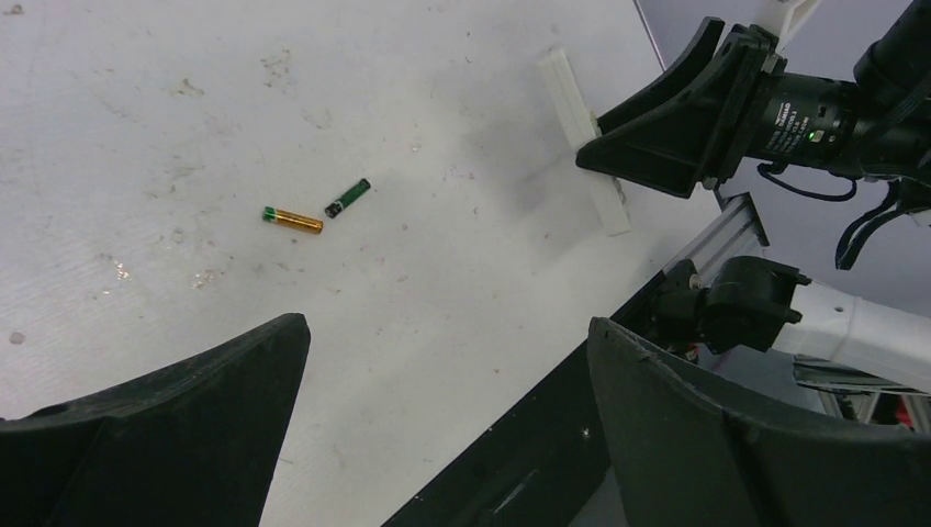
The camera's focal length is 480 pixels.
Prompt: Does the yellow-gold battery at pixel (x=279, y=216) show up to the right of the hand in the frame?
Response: no

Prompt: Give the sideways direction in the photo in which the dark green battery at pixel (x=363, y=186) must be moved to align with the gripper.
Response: right

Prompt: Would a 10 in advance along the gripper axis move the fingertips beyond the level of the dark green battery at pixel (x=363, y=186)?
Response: yes

